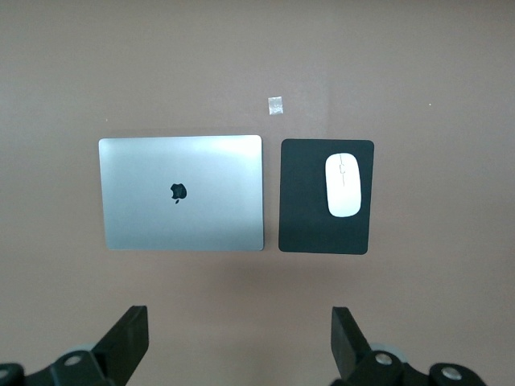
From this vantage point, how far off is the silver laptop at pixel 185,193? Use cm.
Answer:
57.4 centimetres
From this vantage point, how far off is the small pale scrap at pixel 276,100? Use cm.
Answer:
54.8 centimetres
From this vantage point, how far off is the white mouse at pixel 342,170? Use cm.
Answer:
53.8 centimetres
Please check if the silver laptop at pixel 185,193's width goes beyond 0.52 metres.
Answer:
No
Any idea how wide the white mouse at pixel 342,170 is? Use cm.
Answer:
5.7 centimetres
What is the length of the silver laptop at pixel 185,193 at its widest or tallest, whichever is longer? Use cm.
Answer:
30.3 centimetres
